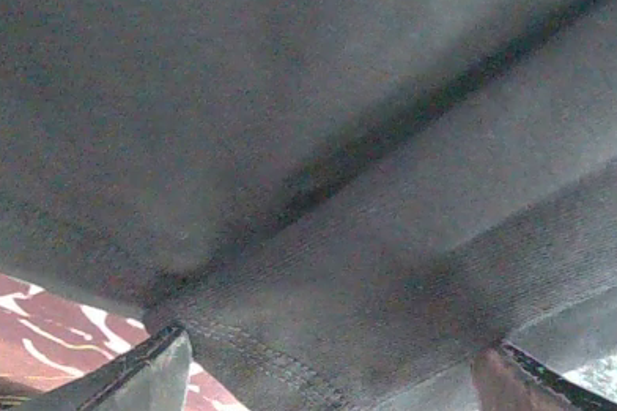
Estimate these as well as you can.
The along-axis distance from the fingertips to the black cloth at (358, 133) works out to 1.1 centimeters.
Measured sideways from the fingers, the position of the black cloth is 0.6 centimeters to the right.
